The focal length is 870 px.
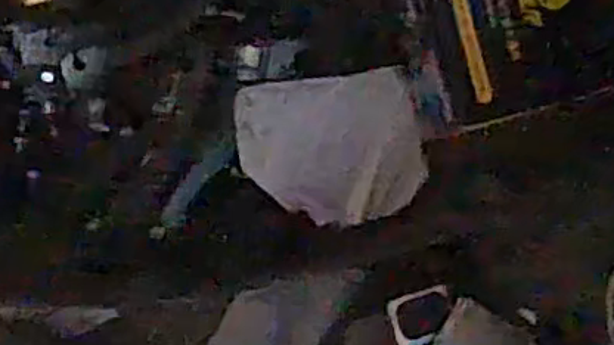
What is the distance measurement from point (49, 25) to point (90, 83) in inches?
1.61

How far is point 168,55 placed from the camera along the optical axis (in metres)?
0.52

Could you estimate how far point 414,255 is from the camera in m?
0.55

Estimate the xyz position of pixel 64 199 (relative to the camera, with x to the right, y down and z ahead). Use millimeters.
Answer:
(-146, 16, 523)

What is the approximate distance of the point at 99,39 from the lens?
50.7 centimetres

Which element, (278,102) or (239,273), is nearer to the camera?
(278,102)

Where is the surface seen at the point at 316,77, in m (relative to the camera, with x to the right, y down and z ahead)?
(0.006, -0.057, 0.520)

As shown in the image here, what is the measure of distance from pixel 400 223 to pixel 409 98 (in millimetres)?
78

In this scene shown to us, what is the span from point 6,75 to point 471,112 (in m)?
0.27

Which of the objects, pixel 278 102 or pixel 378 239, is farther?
pixel 378 239

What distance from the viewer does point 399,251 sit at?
547 mm

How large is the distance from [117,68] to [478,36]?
8.28 inches

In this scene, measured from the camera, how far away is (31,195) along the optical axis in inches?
20.36

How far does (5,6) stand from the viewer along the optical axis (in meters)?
0.48

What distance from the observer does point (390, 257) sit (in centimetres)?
54.8

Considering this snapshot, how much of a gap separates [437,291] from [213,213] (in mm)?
149

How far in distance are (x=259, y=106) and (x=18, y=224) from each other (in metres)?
0.16

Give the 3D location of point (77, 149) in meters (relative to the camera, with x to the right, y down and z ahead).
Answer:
(-0.137, -0.014, 0.520)

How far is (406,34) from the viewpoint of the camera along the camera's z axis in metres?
0.53

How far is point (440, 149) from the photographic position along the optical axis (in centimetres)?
53.8

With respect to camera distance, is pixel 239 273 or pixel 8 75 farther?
pixel 239 273
